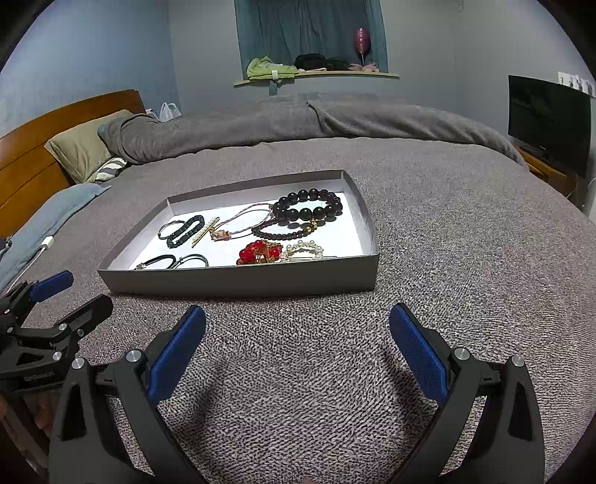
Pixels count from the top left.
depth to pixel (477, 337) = 11.0 cm
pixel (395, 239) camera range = 21.7 cm
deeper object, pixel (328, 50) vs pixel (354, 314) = pixel (328, 50)
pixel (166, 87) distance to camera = 163.1 cm
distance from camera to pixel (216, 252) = 24.7 cm
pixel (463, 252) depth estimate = 18.3 cm
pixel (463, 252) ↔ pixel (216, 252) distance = 26.2 cm
